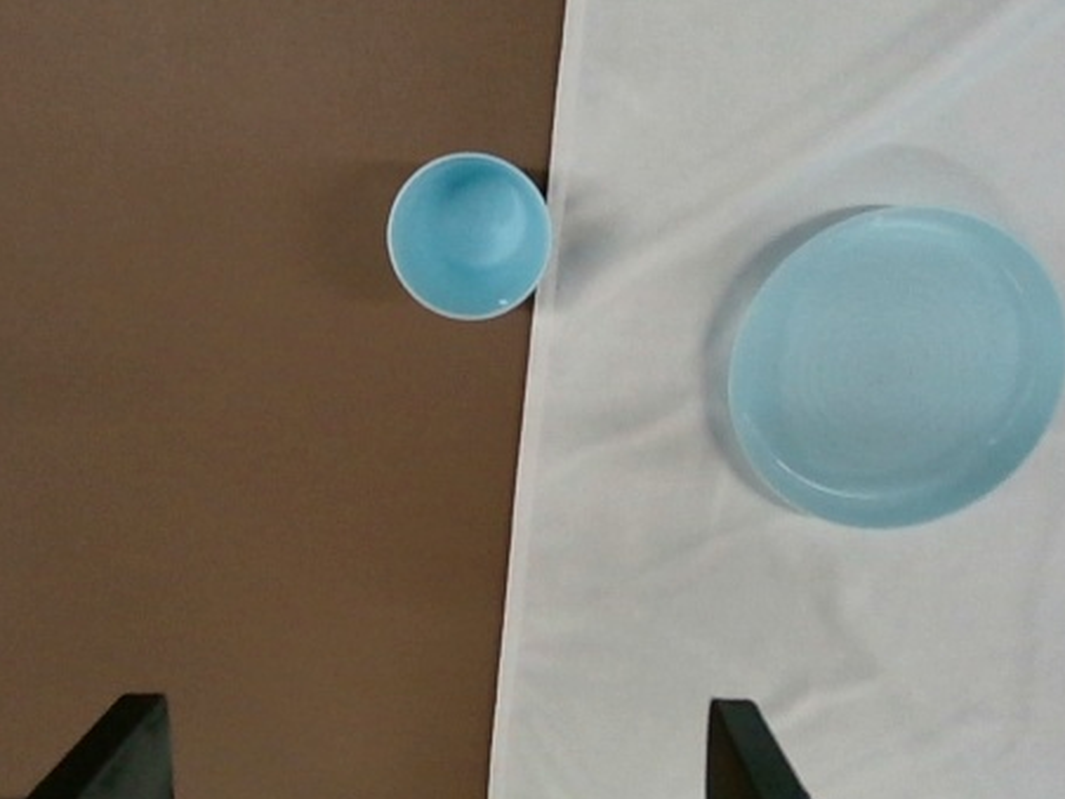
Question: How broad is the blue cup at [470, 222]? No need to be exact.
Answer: 8 cm

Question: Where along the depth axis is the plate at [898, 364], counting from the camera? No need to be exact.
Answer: 51 cm

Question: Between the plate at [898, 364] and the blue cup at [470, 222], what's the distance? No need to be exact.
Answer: 25 cm

